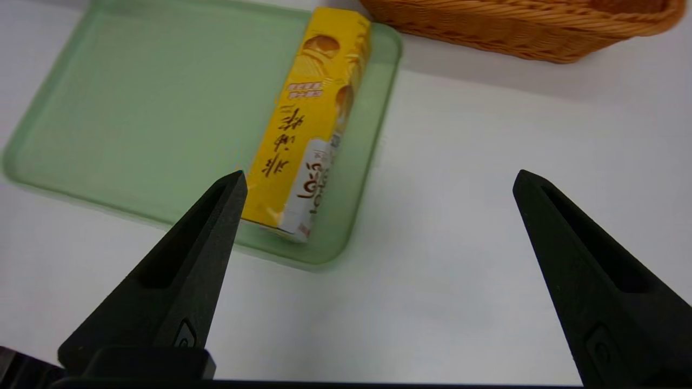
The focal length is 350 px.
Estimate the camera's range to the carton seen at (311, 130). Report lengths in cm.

Roughly 29.2 cm from the viewpoint.

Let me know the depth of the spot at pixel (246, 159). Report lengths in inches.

Estimated at 14.0 in.

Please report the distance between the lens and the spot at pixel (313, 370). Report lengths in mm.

Its depth is about 295 mm.

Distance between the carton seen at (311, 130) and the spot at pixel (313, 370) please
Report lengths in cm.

approx 20.2 cm

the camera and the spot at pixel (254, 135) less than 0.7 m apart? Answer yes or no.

Yes.

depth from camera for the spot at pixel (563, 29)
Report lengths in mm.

Somewhere near 295 mm.

